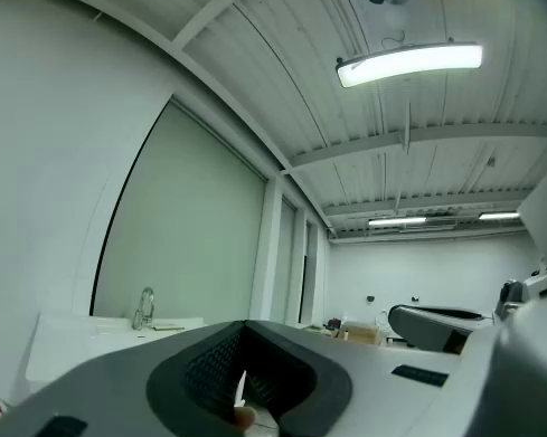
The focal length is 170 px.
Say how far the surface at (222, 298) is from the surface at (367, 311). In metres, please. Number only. 3.949
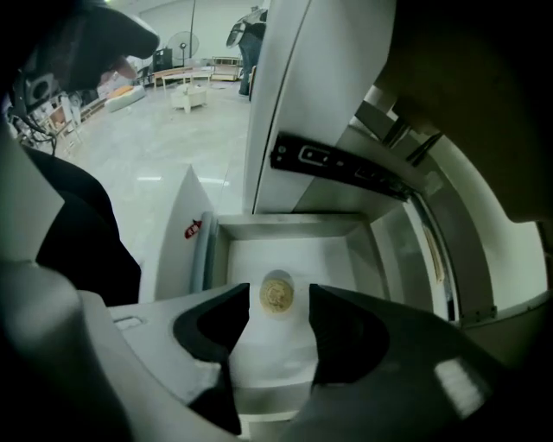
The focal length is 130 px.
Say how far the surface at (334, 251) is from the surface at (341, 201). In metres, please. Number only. 0.086
